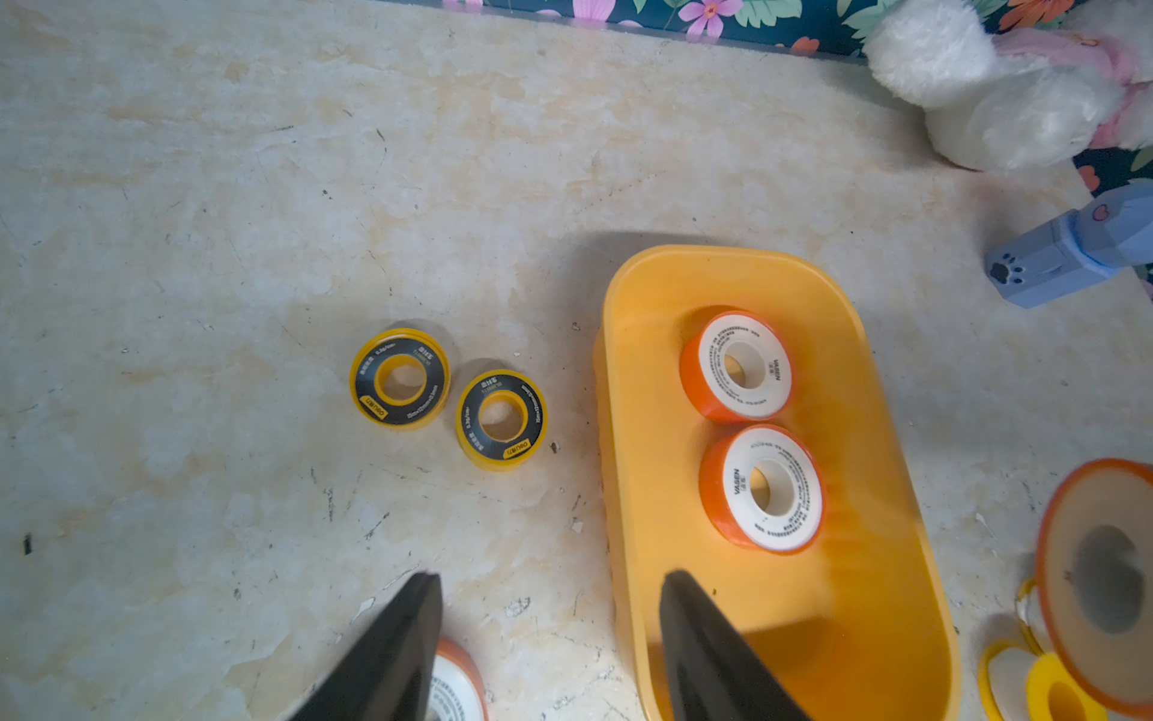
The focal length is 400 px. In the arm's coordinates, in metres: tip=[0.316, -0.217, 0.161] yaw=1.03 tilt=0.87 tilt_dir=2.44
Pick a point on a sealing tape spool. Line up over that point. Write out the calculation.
Sealing tape spool: pixel (782, 527)
Going straight down, the gripper lands at: (512, 556)
Offset right in the image: about 0.153 m
Offset up in the image: about 0.015 m
Image right, in the arm's axes = (cos(yaw), sin(yaw)) = (cos(1.03), sin(1.03)) = (0.515, 0.857)
Image up, in the arm's axes = (-sin(yaw), cos(yaw)) = (-0.857, 0.515)
Move = offset right * image right + offset up * image up = 0.153 * (0.515, 0.857) + 0.015 * (-0.857, 0.515) = (0.066, 0.139) m
New position = tip + move = (0.316, -0.217) + (0.066, 0.139) = (0.382, -0.078) m
Distance to move = sqrt(0.066^2 + 0.139^2) = 0.154 m
Lined up already (within 0.02 m)? 0.154 >= 0.02, so no
